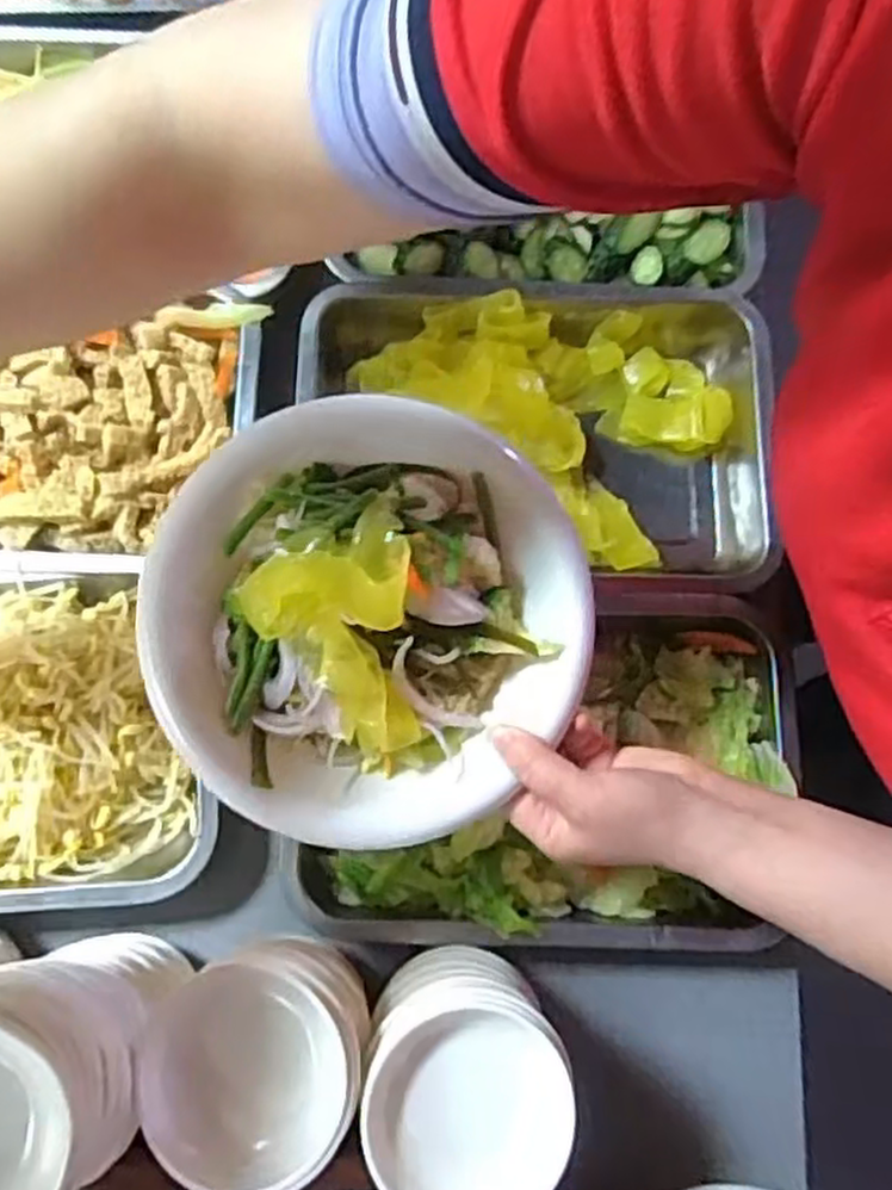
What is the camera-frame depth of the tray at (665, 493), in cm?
60.5
